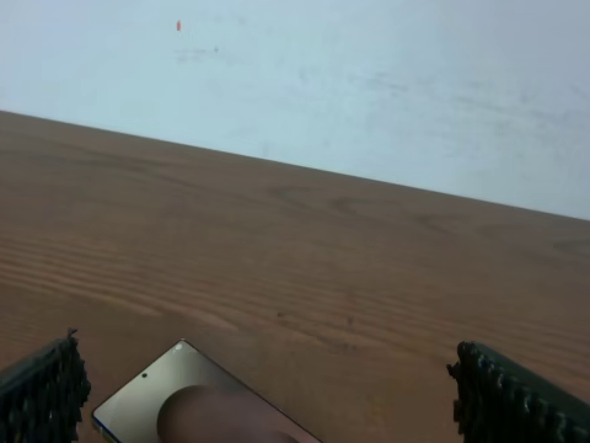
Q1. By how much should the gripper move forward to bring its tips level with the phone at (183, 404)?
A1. about 0.103m

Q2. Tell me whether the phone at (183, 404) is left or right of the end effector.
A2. left

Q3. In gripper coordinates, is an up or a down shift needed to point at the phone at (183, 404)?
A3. down

